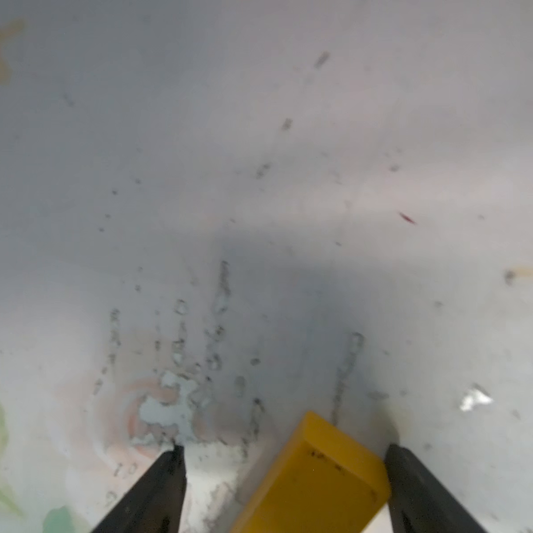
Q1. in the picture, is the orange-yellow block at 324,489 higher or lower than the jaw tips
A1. lower

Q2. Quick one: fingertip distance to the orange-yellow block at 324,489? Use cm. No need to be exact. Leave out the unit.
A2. 2

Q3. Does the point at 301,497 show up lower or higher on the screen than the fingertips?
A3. lower

